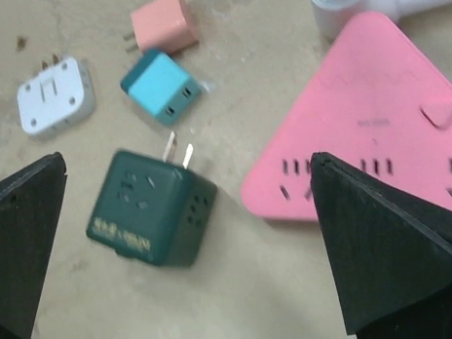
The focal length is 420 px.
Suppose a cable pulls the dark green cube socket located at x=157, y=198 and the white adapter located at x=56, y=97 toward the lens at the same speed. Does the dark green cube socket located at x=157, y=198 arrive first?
Yes.
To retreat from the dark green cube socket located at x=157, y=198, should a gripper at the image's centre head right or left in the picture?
Right.
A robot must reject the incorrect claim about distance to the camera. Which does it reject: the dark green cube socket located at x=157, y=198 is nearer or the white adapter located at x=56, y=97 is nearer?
The white adapter is nearer.
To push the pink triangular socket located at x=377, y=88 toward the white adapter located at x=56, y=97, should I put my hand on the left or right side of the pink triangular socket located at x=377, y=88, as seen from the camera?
Right.
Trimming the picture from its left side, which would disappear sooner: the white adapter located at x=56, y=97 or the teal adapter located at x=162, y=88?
The white adapter.
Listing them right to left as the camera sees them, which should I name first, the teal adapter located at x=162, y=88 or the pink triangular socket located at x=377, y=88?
The pink triangular socket.
